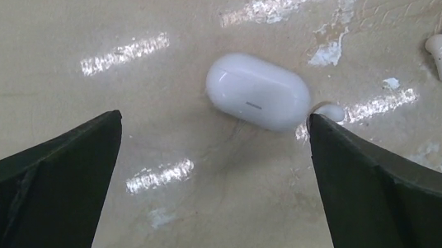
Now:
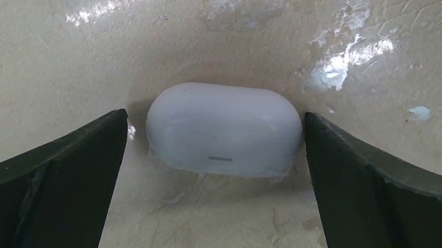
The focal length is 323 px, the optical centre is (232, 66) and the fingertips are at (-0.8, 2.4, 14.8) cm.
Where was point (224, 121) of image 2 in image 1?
[259, 75]
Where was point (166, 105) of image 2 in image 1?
[222, 63]
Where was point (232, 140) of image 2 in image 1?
[263, 90]
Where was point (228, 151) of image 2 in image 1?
[259, 99]
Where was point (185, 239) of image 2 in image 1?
[222, 181]
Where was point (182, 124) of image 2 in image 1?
[232, 75]
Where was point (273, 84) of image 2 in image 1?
[290, 60]
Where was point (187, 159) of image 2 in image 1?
[231, 102]
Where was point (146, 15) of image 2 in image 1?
[207, 10]
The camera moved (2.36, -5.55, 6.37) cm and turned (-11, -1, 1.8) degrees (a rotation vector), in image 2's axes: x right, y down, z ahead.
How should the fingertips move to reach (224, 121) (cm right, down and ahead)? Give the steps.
Same point in image 1: (259, 75)
Lens distortion: small
Without the rotation = (259, 75) rotated by (11, 1, -1.8) degrees = (264, 12)
Disparity in y = 12 − 121 = -109 px
Pixels from centre = 12 − 66 = -54 px
Depth = (focal length × move down − pixels from centre × move ahead) ÷ disparity = (323 × (-5.55) − (-54) × 6.37) ÷ (-109) = (-1792.65 − (-343.98)) ÷ (-109) = -1448.67 ÷ (-109) = 13.3 cm
Right of the camera = (x − centre x) × depth ÷ focal length = (224 − 232) × 13.3 ÷ 323 = -0.3 cm
Down from the camera = (y − centre y) × depth ÷ focal length = (121 − 66) × 13.3 ÷ 323 = 2.3 cm
Offset = (right, down, depth) − fingertips = (-0.3, 2.3, 13.3) − (-0.8, 2.4, 14.8) = (0.5, -0.1, -1.5) cm
Between the fingers? maybe
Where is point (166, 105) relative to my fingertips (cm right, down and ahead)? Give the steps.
Same point in image 1: (222, 63)
Lens distortion: small
Without the rotation = (222, 63) rotated by (11, 1, -1.8) degrees = (226, 0)
Disparity in y = 0 − 105 = -105 px
Pixels from centre = 0 − 66 = -66 px
Depth = (focal length × move down − pixels from centre × move ahead) ÷ disparity = (323 × (-5.55) − (-66) × 6.37) ÷ (-105) = (-1792.65 − (-420.42)) ÷ (-105) = -1372.23 ÷ (-105) = 13.1 cm
Right of the camera = (x − centre x) × depth ÷ focal length = (166 − 232) × 13.1 ÷ 323 = -2.7 cm
Down from the camera = (y − centre y) × depth ÷ focal length = (105 − 66) × 13.1 ÷ 323 = 1.6 cm
Offset = (right, down, depth) − fingertips = (-2.7, 1.6, 13.1) − (-0.8, 2.4, 14.8) = (-1.9, -0.8, -1.7) cm
Between the fingers? no
